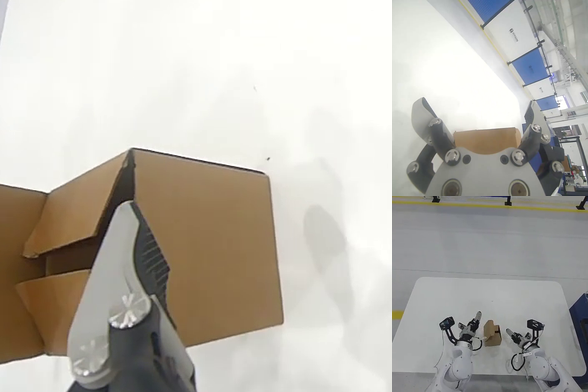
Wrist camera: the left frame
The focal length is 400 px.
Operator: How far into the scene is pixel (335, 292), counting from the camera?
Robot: 18.2 cm
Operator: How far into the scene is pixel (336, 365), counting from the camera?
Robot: 17.8 cm
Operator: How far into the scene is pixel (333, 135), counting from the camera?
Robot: 19.3 cm
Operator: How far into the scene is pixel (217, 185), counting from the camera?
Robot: 19.5 cm
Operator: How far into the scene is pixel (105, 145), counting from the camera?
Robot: 38.2 cm
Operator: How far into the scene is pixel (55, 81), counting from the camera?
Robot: 49.7 cm
